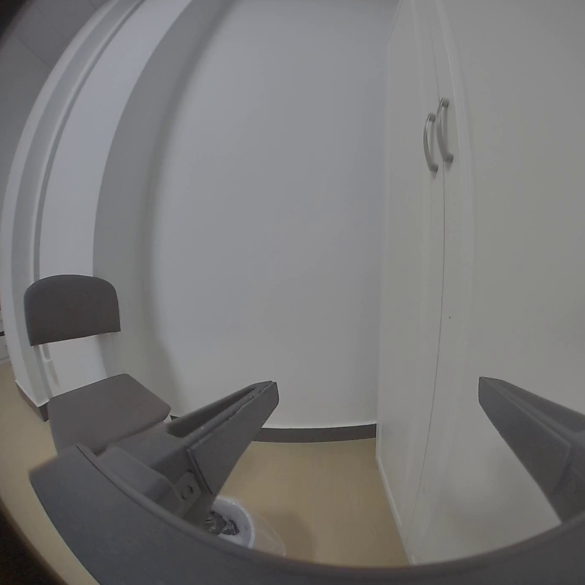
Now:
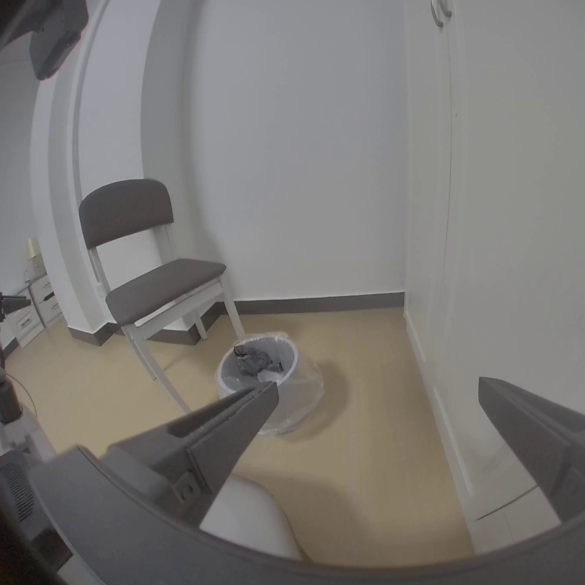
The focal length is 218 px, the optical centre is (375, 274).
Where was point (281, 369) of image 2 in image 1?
[237, 531]
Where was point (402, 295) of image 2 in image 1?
[374, 428]
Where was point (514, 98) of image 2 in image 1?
[552, 376]
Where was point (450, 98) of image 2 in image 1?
[440, 282]
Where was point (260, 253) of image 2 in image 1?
[214, 376]
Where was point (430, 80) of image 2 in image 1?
[412, 233]
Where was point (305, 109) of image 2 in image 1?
[271, 226]
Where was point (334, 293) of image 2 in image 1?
[296, 425]
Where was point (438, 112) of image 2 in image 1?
[420, 284]
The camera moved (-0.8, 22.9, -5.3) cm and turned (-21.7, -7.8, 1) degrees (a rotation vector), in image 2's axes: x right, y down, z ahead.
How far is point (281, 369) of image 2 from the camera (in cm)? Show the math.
Same point in image 1: (237, 531)
Lens distortion: too large to triangulate
Estimated depth ≈ 60.2 cm
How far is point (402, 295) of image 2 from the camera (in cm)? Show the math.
Same point in image 1: (374, 428)
Lens distortion: too large to triangulate
Estimated depth ≈ 117.6 cm
